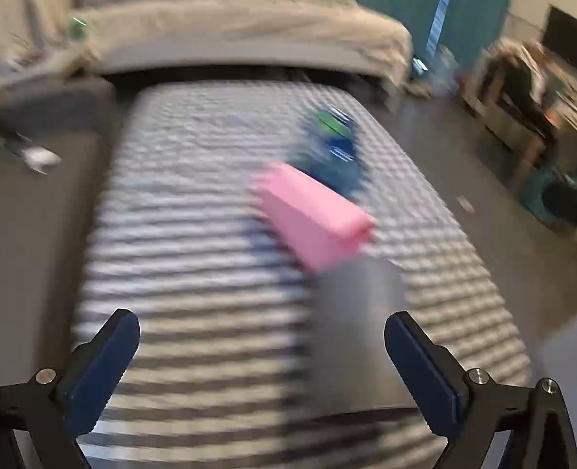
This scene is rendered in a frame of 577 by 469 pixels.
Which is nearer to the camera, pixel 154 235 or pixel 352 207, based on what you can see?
pixel 352 207

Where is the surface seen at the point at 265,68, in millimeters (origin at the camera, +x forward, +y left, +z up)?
(1721, 130, 1077)

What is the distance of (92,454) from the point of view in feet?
0.404

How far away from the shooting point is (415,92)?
216.2 centimetres

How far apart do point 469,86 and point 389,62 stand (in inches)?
55.37

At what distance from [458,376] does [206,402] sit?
16.0 cm

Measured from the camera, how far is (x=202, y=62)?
1.332 metres

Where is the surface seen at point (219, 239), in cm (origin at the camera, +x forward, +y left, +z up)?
(26.2, 6.1, -0.5)

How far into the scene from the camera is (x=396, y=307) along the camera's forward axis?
0.175 m

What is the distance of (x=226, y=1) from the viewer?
3.845 feet

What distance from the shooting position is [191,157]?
333mm

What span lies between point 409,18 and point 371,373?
383.3 cm

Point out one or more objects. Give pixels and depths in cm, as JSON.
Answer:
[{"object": "cloth", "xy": [195, 245], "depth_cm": 25.4}, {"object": "cup", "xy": [360, 336], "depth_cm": 16.0}, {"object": "packet", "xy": [334, 151], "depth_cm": 27.6}]

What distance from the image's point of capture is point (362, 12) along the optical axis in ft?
4.736

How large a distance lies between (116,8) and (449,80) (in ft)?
9.212

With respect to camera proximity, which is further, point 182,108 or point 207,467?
point 182,108

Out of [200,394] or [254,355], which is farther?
[254,355]

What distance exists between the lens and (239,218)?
0.283 m
